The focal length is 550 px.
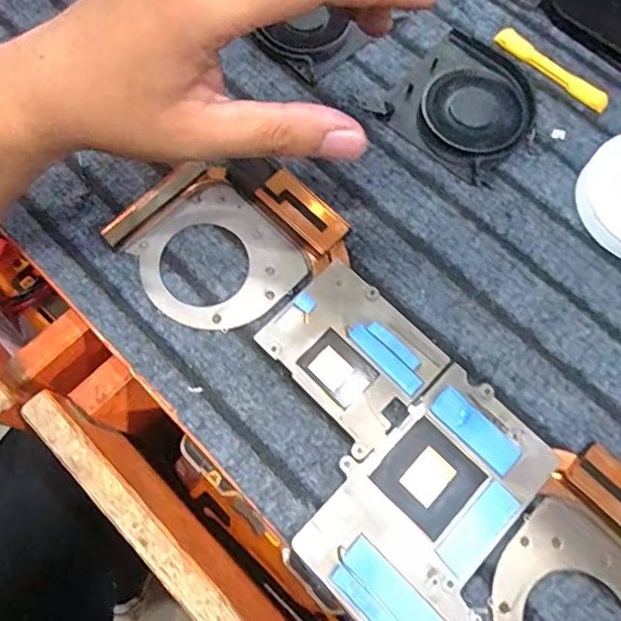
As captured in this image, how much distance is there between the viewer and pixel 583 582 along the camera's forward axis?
0.279 m

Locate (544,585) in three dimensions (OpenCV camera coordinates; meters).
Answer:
(0.107, 0.127, 0.277)

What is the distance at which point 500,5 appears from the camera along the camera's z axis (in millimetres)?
381

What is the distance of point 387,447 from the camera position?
282 mm

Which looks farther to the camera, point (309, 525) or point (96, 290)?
point (96, 290)

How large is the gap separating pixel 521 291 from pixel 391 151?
0.362 ft

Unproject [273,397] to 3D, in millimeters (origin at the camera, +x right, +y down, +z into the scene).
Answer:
(-20, 45, 288)

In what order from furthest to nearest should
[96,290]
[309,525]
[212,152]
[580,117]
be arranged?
[580,117], [96,290], [309,525], [212,152]

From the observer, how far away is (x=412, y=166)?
1.110ft

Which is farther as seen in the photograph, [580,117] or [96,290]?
[580,117]

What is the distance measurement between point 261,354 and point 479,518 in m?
0.130

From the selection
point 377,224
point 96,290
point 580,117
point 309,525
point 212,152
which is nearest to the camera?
point 212,152

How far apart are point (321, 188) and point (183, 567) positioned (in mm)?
216

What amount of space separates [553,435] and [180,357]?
0.639ft

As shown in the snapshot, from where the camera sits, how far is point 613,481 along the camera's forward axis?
282mm

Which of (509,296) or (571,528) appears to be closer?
(571,528)

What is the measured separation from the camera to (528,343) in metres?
0.312

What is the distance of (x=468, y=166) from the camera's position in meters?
0.339

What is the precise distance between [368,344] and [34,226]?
0.655 ft

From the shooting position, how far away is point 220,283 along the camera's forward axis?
302 millimetres

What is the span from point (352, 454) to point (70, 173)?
0.736 ft

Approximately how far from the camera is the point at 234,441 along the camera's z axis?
0.917 feet

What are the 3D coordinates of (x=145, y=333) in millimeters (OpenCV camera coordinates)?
(-90, 12, 291)
